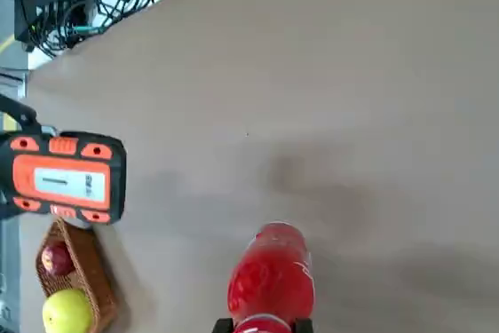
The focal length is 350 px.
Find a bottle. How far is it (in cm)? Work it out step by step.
Position in the image: (271, 295)
Opposite edges: (230, 311), (309, 313)
Apparent size = √((309 - 230)² + (313 - 311)²) = 79 px
Real size ≈ 4.0 cm
Depth = focal length · real size / apparent size = 350 · 4.0 / 79 = 17.7 cm
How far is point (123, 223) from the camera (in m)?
0.734
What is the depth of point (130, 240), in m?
0.718
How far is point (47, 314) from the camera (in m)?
0.689
